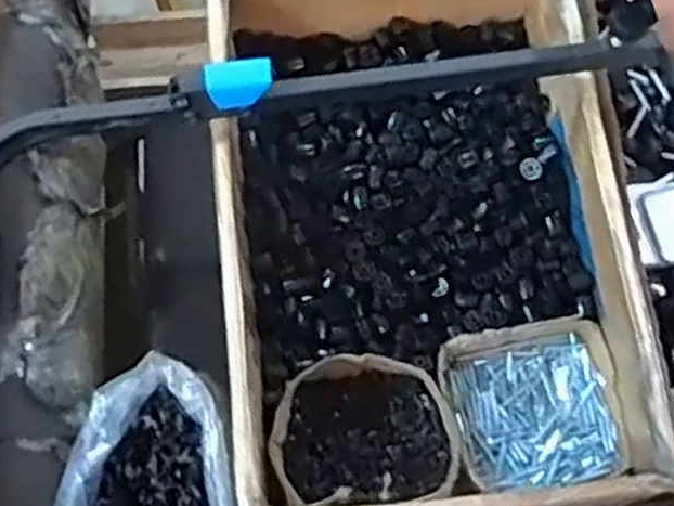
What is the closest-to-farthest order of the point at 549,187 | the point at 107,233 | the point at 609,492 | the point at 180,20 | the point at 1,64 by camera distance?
the point at 609,492 → the point at 1,64 → the point at 549,187 → the point at 107,233 → the point at 180,20

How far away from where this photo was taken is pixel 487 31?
94.4cm

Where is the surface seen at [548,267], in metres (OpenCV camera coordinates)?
(0.208, 0.014, 0.841)

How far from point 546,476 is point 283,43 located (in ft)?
1.692

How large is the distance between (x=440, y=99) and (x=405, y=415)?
1.134 feet

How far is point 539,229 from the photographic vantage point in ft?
2.802

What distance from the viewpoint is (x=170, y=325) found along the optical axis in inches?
40.79

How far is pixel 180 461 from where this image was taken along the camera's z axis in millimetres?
727

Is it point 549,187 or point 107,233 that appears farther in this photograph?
point 107,233

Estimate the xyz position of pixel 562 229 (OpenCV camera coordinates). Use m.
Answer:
(0.225, -0.024, 0.850)

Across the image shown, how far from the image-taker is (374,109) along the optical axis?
902 millimetres

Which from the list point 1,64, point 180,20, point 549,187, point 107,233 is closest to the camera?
point 1,64

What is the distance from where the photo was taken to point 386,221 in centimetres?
86.4

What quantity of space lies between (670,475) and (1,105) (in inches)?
25.39

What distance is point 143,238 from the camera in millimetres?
1011

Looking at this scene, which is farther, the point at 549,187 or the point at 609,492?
the point at 549,187

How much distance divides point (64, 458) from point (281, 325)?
9.59 inches

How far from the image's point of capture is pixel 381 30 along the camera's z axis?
3.002 ft

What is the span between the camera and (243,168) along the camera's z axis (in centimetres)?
88.6

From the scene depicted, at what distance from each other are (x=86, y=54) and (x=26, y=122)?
130 millimetres

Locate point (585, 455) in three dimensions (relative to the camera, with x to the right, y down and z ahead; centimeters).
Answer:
(22.6, 18.4, 78.2)

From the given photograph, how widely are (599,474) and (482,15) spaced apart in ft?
1.645

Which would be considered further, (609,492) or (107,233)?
(107,233)
